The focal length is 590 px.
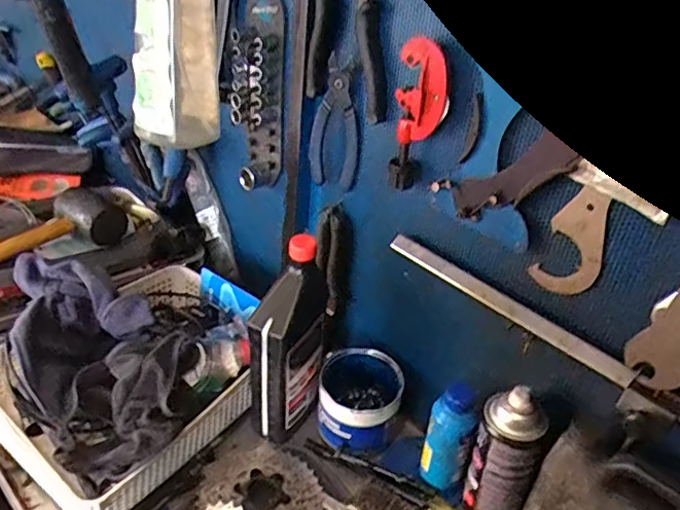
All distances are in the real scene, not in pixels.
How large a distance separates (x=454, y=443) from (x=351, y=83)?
403 mm

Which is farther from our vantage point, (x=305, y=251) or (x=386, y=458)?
(x=386, y=458)

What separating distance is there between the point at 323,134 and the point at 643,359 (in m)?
0.410

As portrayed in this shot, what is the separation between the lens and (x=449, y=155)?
1.909 feet

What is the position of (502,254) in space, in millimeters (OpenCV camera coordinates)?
(160, -1, 577)

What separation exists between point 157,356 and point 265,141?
0.309 metres

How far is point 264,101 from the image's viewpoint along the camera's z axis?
738 millimetres

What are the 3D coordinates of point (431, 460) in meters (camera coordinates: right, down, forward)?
(0.102, 0.229, 0.655)

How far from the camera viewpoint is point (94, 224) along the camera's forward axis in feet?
2.784

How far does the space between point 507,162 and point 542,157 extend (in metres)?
0.034

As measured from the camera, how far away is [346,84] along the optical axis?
0.640 meters

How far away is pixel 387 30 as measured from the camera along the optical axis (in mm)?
591

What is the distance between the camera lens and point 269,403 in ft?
2.289

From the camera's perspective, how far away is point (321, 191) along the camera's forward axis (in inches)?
28.97

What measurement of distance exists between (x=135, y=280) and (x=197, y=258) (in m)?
0.112

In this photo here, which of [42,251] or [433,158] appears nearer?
[433,158]

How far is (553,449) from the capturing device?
1.841ft

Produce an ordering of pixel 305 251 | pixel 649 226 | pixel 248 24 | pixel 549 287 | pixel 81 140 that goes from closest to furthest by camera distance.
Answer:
pixel 649 226
pixel 549 287
pixel 305 251
pixel 248 24
pixel 81 140

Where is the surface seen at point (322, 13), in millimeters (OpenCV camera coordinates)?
(-19, -260, 631)

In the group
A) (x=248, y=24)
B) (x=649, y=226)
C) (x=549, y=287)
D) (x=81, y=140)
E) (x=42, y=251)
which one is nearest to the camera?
(x=649, y=226)

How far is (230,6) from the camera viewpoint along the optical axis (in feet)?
2.383

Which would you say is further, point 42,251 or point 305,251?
point 42,251

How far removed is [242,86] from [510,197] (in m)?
0.379
